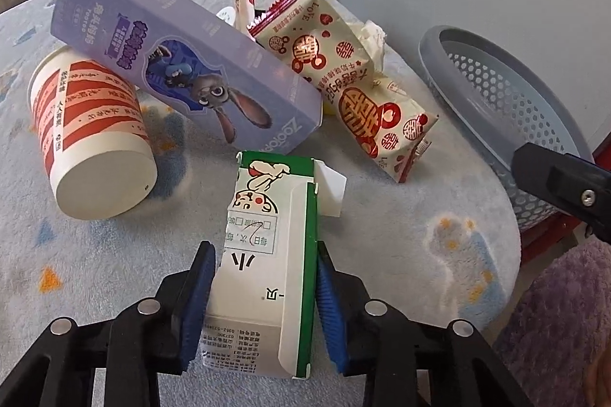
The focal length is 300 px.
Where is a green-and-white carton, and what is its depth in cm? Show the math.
Position in the image: (267, 265)
Opposite edges: (220, 260), (316, 269)
Size in the image = sqrt((316 - 220)**2 + (269 - 260)**2) = 96 px
Actual size ~ 3.5 cm
Distance from the camera = focal length * actual size / size in the image = 300 * 3.5 / 96 = 10.9 cm
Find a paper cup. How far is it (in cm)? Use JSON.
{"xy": [91, 134], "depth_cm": 10.8}
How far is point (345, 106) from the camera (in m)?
0.149
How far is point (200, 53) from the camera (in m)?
0.119
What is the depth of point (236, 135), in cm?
15.3
